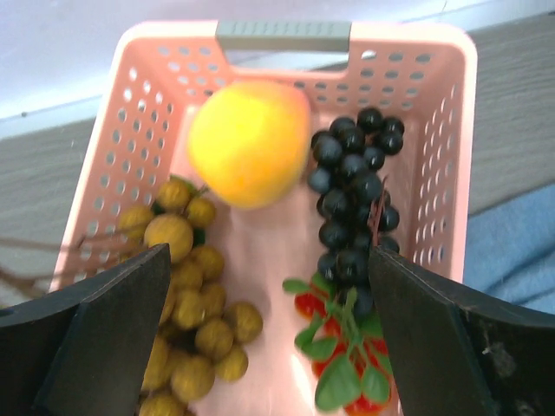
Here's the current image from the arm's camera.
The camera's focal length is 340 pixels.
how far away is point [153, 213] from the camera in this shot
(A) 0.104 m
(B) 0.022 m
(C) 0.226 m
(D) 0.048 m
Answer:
C
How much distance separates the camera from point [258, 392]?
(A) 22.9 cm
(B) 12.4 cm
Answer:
A
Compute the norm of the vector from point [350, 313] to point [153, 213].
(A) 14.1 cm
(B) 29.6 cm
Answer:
A
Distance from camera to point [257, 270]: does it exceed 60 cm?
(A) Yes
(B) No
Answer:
B
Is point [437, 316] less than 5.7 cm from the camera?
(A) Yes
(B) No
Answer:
B
